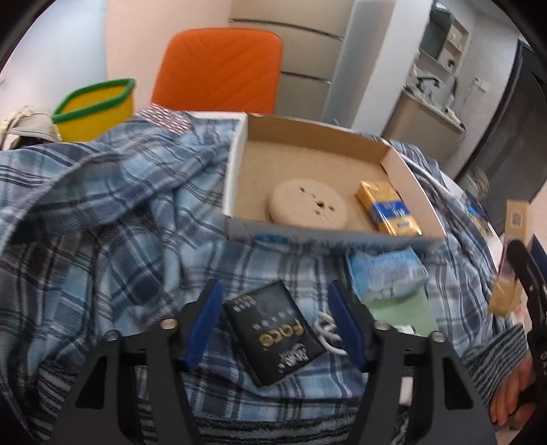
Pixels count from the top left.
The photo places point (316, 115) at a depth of 96.8 centimeters.
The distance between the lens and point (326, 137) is 28.1 centimeters.
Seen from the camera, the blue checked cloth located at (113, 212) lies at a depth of 12.5 centimeters.
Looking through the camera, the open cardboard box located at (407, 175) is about 25.3 centimeters away.
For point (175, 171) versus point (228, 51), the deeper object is point (228, 51).
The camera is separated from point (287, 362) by 10.9 centimeters.
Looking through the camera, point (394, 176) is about 28.0 centimeters away.
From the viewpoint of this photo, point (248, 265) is 16.7 centimeters away.
